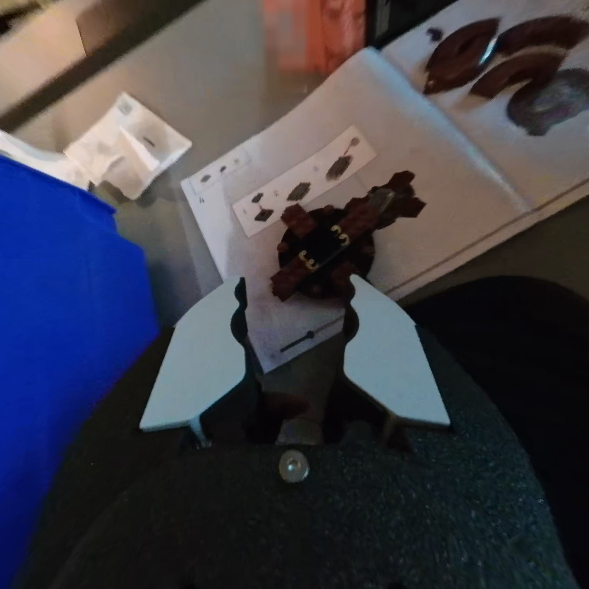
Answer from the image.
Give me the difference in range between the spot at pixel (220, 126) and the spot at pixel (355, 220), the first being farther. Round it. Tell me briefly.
Roughly 6 cm farther from the camera.

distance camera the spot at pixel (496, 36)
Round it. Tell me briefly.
The depth is 17 cm.

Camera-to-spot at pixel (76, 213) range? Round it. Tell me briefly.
Estimated at 14 cm.

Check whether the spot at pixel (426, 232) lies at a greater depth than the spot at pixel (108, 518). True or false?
true

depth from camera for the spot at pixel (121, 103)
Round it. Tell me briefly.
The depth is 24 cm.

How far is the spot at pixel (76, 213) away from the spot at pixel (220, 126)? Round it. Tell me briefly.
Looks like 14 cm.

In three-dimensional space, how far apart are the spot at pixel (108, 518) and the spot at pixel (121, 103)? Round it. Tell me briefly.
Just about 33 cm.

